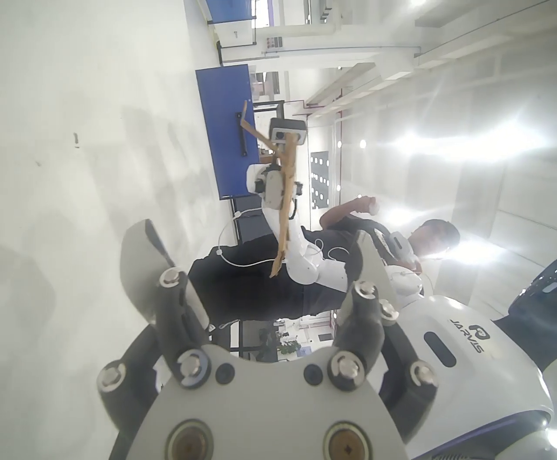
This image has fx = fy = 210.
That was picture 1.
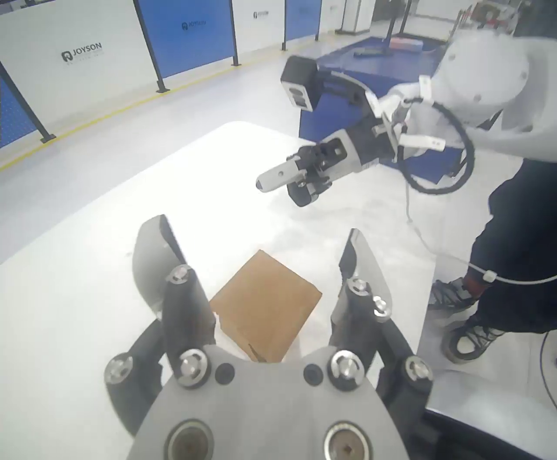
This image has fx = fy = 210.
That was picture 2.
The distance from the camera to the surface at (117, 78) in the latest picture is 8 ft.
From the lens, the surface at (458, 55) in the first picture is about 13 ft away.
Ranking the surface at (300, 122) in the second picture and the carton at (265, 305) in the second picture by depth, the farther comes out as the surface at (300, 122) in the second picture.
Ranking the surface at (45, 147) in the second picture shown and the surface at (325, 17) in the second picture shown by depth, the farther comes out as the surface at (325, 17) in the second picture shown.
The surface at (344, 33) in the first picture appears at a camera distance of 15 ft.
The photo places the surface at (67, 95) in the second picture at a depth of 7 ft.
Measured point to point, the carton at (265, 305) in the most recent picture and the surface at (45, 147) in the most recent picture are 10 ft apart.
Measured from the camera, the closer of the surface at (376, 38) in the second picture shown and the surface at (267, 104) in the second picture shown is the surface at (376, 38) in the second picture shown.
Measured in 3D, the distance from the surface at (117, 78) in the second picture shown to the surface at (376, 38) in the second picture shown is 9 ft.
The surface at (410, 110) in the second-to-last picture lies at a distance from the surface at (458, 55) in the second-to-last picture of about 4 ft.
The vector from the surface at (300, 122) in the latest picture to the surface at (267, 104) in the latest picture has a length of 7 ft.
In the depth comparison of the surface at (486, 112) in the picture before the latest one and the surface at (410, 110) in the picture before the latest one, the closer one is the surface at (486, 112) in the picture before the latest one.
